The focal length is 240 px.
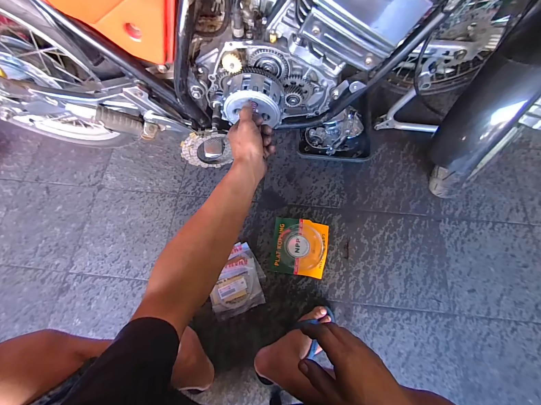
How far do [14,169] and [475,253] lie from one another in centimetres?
161.6

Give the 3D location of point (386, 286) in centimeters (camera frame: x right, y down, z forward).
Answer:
(34.8, 25.3, 71.7)

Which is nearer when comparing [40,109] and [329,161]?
[40,109]

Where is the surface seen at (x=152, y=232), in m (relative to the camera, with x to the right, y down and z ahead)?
(-0.397, 0.102, 0.799)

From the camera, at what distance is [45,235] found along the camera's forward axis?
80.4 centimetres

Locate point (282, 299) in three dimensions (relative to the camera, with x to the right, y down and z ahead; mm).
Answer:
(35, 292, 715)

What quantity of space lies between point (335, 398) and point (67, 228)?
0.943 meters

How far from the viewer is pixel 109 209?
827 millimetres

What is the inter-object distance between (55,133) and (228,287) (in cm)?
73.0

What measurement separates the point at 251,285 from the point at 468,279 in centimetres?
65.3

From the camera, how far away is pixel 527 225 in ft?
2.485

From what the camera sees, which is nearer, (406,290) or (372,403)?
(372,403)

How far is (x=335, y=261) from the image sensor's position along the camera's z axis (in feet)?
2.458

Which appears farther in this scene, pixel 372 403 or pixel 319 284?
pixel 319 284

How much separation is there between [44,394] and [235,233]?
311 millimetres

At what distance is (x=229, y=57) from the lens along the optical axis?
1.390ft

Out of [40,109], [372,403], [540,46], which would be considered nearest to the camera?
[372,403]

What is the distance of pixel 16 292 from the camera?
29.20 inches

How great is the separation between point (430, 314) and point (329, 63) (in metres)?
0.725

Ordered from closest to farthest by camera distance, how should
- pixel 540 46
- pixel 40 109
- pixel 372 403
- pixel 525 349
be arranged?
pixel 372 403 < pixel 540 46 < pixel 40 109 < pixel 525 349

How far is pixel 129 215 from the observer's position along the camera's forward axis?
2.693 ft

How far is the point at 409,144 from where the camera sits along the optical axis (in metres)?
0.878

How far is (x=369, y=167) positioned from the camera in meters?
0.861
